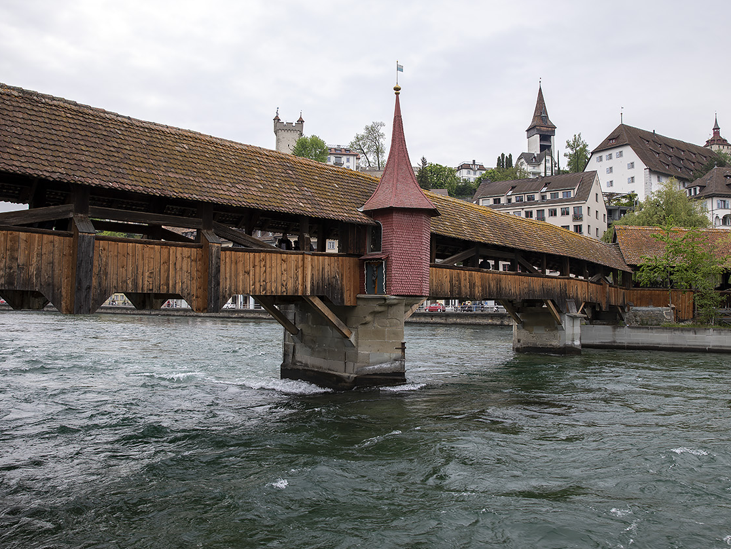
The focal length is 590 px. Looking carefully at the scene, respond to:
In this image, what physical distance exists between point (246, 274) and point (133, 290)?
7.36 ft

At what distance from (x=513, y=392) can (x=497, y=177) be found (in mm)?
67859

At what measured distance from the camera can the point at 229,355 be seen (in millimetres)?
23630

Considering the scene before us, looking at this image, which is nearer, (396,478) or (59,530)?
(59,530)

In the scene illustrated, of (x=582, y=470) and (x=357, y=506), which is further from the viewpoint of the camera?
(x=582, y=470)

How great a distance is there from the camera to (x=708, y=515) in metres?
6.23

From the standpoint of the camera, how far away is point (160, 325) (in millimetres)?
43967

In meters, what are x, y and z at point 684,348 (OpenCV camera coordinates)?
(12.99, 3.03, 23.90)

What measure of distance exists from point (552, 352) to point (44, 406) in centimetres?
1806

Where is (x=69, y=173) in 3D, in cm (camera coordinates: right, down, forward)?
(-425, -146, 866)

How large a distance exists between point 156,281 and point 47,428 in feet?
10.8

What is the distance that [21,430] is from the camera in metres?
10.3

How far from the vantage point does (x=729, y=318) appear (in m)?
26.4

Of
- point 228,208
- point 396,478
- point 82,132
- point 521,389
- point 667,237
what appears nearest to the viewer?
point 396,478

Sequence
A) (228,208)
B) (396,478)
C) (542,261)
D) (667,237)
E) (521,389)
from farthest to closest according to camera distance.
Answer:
(667,237) → (542,261) → (521,389) → (228,208) → (396,478)

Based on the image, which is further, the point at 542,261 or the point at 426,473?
the point at 542,261

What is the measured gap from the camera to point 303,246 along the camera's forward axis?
491 inches

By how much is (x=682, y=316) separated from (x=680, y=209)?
16.7m

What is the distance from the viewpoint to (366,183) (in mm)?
14733

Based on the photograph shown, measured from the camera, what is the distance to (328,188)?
13.3m

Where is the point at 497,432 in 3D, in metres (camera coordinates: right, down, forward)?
(2.23, 2.65, 9.99)

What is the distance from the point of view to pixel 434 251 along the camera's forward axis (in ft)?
52.8

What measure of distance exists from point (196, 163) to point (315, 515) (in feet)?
23.3
